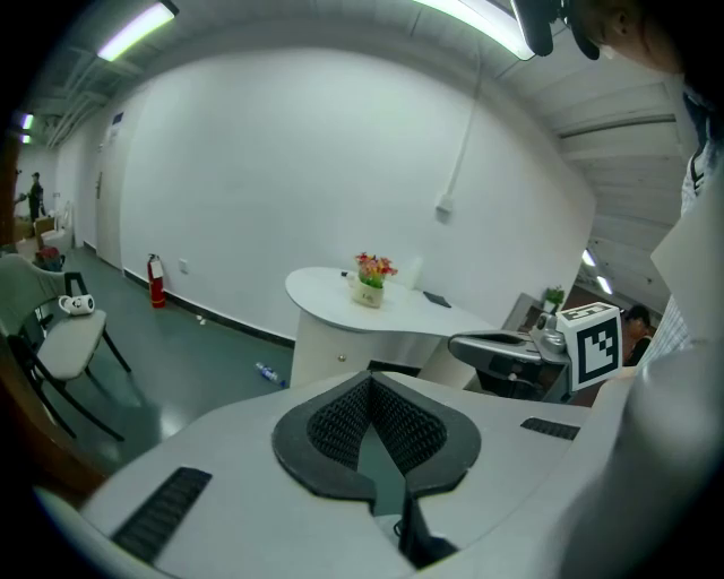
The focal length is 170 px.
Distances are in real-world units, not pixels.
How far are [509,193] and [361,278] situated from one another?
49.62 inches

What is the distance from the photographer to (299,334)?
0.71 m

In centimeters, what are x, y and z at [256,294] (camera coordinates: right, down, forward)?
(-78.4, 3.9, 110.2)

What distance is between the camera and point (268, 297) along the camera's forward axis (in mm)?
1114

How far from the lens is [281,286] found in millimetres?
1089

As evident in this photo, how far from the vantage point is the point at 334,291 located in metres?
0.69

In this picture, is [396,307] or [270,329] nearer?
[396,307]

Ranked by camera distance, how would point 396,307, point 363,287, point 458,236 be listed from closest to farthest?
point 363,287 → point 396,307 → point 458,236

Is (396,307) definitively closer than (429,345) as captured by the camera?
Yes

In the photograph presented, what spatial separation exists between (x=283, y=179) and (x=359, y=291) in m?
0.84

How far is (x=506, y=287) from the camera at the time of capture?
3.828 feet

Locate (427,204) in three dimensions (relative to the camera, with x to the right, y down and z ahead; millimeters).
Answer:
(371, -519, 949)

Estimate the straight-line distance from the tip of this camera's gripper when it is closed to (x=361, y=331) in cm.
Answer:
41.0

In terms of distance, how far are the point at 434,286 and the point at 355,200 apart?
758 mm

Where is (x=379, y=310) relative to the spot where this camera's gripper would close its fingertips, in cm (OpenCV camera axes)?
(4.4, 3.0, 55.1)

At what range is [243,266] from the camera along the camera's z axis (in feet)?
3.37

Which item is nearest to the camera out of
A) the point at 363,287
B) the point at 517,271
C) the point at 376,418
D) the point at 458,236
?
the point at 376,418

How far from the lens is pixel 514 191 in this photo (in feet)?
3.00

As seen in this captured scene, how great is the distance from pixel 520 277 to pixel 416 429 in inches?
65.95

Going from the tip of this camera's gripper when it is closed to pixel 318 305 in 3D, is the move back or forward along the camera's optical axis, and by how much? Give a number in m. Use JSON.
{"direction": "forward", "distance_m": 0.435}

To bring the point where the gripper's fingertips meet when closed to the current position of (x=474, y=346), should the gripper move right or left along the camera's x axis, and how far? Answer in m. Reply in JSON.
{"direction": "right", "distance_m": 0.111}

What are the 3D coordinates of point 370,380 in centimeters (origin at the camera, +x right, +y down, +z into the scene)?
(0.3, 5.7, 10.0)

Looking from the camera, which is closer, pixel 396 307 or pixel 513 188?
pixel 396 307

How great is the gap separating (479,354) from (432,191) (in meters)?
1.05

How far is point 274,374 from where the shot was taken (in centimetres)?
95.2

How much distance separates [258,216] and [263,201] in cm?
9.6

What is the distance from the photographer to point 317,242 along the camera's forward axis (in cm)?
100.3
